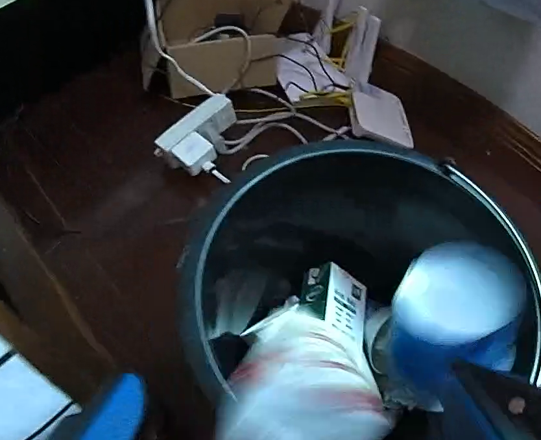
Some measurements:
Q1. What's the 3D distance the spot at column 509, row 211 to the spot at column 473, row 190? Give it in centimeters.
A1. 41.4 cm

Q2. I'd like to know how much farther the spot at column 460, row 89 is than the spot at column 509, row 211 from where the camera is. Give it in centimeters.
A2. 8.9 cm

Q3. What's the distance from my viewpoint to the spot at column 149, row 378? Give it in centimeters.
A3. 40.7 cm

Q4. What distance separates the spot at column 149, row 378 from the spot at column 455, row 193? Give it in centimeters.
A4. 36.6 cm

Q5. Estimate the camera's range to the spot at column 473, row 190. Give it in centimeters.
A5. 27.1 cm

